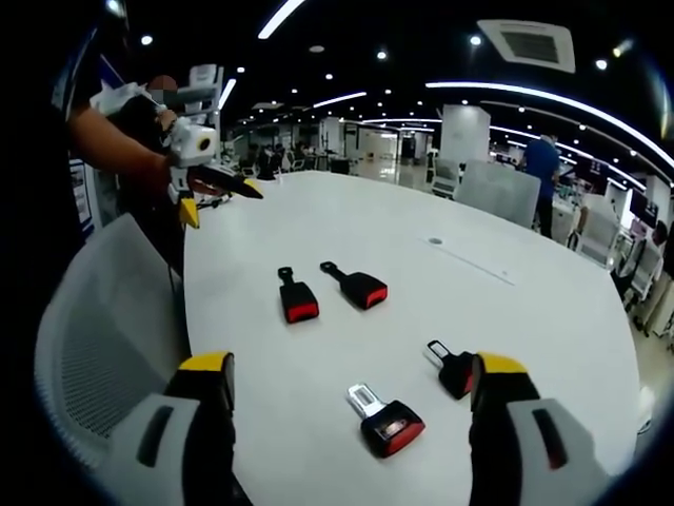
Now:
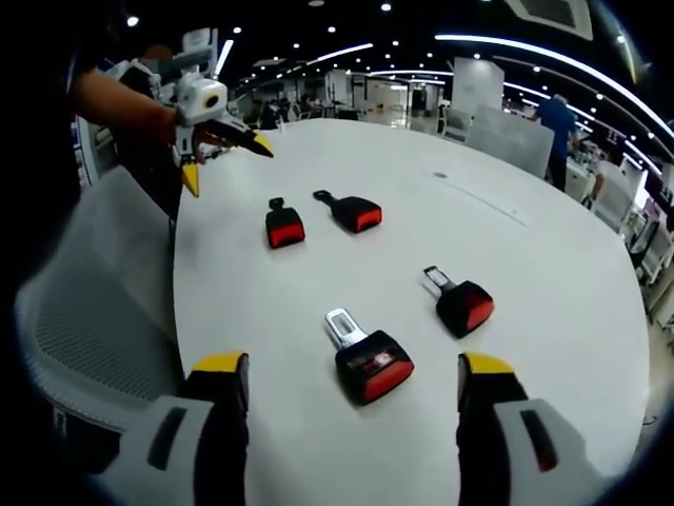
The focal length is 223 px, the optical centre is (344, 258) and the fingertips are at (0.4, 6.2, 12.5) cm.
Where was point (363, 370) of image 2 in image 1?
[385, 433]
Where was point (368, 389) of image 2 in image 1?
[390, 447]
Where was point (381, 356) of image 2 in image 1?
[399, 421]
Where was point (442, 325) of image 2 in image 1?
[445, 390]
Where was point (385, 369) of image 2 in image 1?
[403, 430]
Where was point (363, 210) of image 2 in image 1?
[372, 288]
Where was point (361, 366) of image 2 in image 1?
[383, 430]
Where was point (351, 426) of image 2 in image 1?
[377, 480]
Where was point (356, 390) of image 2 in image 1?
[380, 449]
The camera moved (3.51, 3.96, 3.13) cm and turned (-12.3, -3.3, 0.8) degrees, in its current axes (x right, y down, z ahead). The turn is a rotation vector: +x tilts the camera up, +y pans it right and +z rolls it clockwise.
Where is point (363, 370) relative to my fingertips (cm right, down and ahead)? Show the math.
Same point in image 1: (385, 433)
Lens distortion: too large to triangulate
Depth by eye ≈ 14.0 cm
Right of the camera ≈ 1.3 cm
Down from the camera ≈ 7.7 cm
Offset = (right, down, depth) - fingertips = (1.3, 7.7, 14.0) - (0.4, 6.2, 12.5) = (0.9, 1.5, 1.5) cm
Between the fingers? maybe
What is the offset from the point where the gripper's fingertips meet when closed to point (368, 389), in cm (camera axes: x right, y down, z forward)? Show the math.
Same point in image 1: (390, 447)
Lens distortion: too large to triangulate
Depth by eye ≈ 13.4 cm
Right of the camera ≈ 1.6 cm
Down from the camera ≈ 9.0 cm
Offset = (right, down, depth) - fingertips = (1.6, 9.0, 13.4) - (0.4, 6.2, 12.5) = (1.2, 2.8, 0.9) cm
Between the fingers? no
